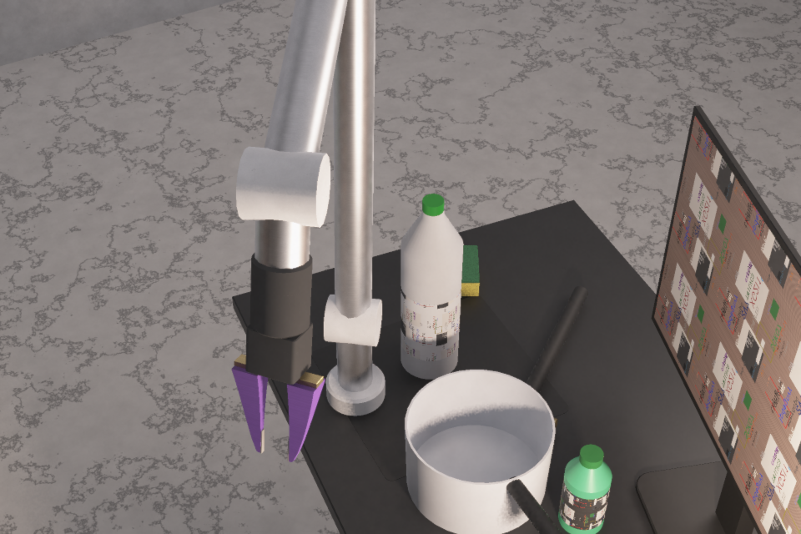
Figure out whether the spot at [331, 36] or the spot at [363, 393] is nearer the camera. The spot at [331, 36].
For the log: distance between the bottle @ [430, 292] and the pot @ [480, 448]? 0.8 feet.
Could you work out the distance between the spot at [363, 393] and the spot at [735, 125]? 7.4 feet.
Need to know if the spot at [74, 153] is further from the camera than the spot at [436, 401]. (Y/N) Y.
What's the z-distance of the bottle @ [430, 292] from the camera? 5.4 feet.
